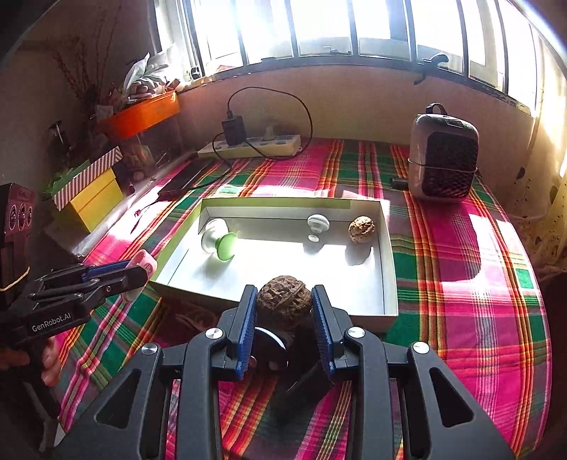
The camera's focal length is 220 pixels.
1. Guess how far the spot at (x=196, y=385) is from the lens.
The camera is 5.1 centimeters from the spot at (x=196, y=385).
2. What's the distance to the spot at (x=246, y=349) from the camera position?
It's 7.9 centimeters away.
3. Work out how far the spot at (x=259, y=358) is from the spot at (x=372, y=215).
Around 20.1 centimeters.
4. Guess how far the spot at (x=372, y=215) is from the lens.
About 24.8 centimeters from the camera.
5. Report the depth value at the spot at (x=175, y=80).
About 44.0 centimeters.
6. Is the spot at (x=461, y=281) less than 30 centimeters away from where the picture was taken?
Yes.
